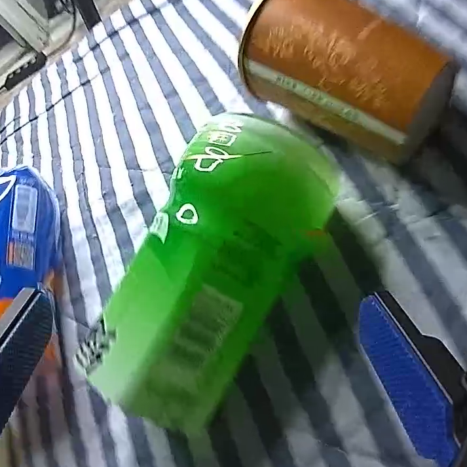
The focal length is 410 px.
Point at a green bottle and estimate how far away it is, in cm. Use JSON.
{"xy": [251, 202], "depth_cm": 14.1}
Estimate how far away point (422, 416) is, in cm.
6.7
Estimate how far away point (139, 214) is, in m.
0.240
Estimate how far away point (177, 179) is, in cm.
15.2
